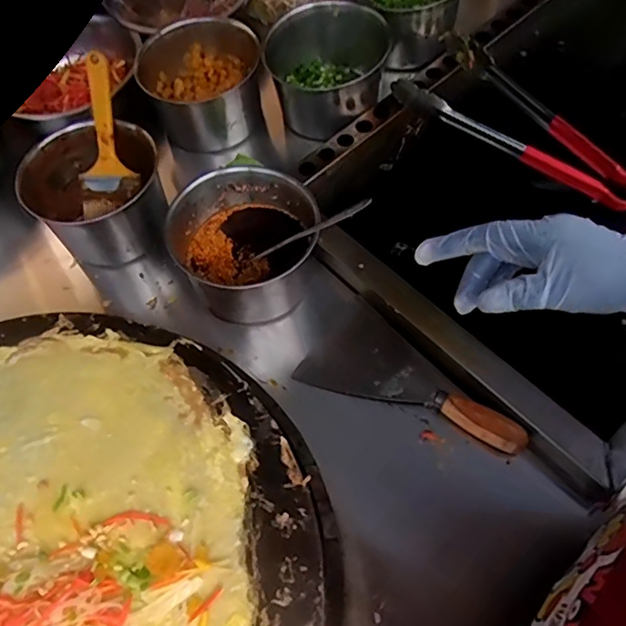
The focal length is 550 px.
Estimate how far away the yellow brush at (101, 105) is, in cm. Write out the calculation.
Opposite edges: (85, 59), (119, 187)
Physical size across the view ≈ 14.3 cm
Apparent size = sqrt((119 - 85)^2 + (187 - 59)^2) = 132 px
Depth = focal length * physical size / apparent size = 550 * 14.3 / 132 = 59.6 cm
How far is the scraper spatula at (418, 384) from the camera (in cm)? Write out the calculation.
Opposite edges: (298, 363), (528, 442)
Physical size across the view ≈ 23.3 cm
Apparent size = sqrt((528 - 298)^2 + (442 - 363)^2) = 243 px
Depth = focal length * physical size / apparent size = 550 * 23.3 / 243 = 52.7 cm
